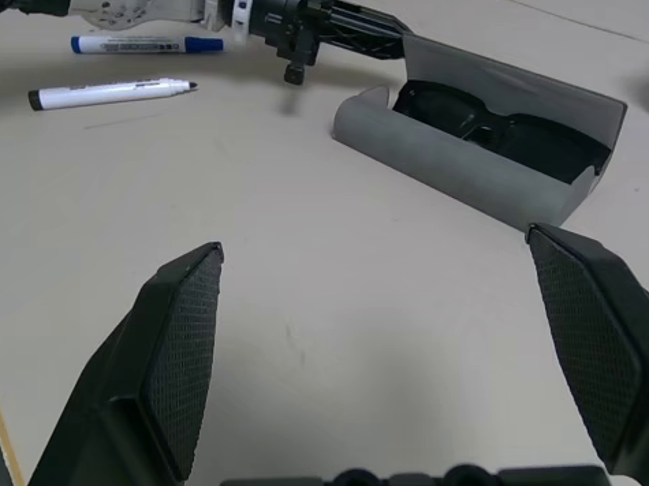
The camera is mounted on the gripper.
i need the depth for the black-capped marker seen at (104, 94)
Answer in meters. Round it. Approximately 0.37 meters.
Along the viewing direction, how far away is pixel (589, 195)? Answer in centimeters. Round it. It's 31 centimeters away.
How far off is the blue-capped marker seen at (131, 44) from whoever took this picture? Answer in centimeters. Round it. About 43 centimeters from the camera.
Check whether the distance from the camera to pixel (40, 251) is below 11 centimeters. No.
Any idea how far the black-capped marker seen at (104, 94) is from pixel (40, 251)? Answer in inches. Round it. Somewhere around 6 inches.
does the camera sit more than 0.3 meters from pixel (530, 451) No.
